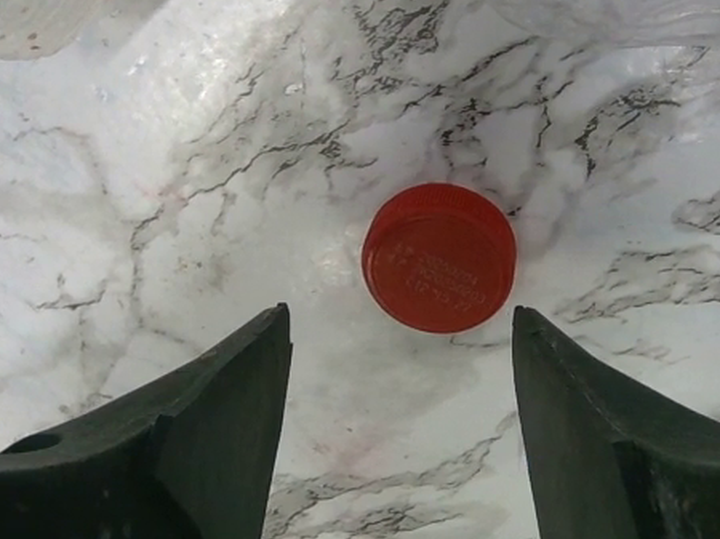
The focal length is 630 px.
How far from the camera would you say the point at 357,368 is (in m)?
0.200

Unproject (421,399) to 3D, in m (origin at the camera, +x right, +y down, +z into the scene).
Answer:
(0.020, 0.041, 0.200)

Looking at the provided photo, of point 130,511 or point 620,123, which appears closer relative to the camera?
point 130,511

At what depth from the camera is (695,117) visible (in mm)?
136

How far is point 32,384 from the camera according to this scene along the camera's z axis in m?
0.239

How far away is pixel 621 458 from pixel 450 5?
0.354ft

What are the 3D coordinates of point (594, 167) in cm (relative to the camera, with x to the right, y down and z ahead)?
(5.7, -2.5, 14.8)

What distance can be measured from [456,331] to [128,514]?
11.1 cm

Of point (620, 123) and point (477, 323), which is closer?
point (620, 123)

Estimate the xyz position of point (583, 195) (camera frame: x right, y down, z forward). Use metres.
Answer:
(0.056, -0.018, 0.152)

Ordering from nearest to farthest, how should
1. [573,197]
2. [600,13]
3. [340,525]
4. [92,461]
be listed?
[92,461] < [600,13] < [573,197] < [340,525]

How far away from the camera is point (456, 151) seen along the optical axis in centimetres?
15.5

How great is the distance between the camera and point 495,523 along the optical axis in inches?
8.80

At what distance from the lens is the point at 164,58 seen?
0.160 meters

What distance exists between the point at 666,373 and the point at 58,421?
0.705 feet

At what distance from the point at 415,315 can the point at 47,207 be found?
0.377 ft

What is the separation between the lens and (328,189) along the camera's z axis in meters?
0.169

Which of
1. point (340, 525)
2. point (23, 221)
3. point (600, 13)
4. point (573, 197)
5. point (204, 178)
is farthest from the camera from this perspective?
point (340, 525)

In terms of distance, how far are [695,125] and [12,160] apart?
0.185m

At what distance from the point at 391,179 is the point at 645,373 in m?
0.093

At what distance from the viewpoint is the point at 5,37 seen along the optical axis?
123 mm

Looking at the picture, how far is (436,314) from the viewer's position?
166 millimetres
